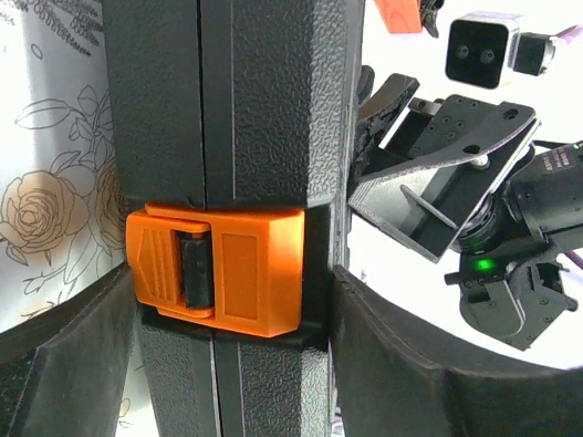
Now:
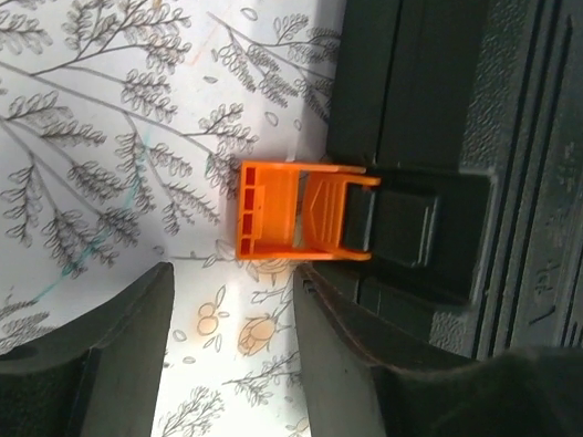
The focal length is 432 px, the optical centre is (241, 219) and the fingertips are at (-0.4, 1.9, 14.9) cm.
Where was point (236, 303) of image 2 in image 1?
[3, 303]
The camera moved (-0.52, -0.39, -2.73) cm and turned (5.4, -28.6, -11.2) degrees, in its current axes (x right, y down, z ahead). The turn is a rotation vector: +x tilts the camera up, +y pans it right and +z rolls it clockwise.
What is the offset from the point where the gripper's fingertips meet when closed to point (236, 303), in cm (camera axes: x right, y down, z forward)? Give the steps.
Same point in image 1: (3, 303)
Lens distortion: small, but the shift is too small to rely on once the turn is undone
Estimated depth ~ 17.1 cm
Right of the camera = (x - centre x) * depth / focal length = (236 - 241) * 17.1 / 432 = -0.2 cm
Down from the camera = (y - centre y) * depth / focal length = (303 - 219) * 17.1 / 432 = 3.3 cm
Offset = (right, down, depth) - fingertips = (-0.2, 3.3, 17.1) - (-0.4, 1.9, 14.9) = (0.2, 1.4, 2.2) cm
Would the fingertips close on that exact spot? no
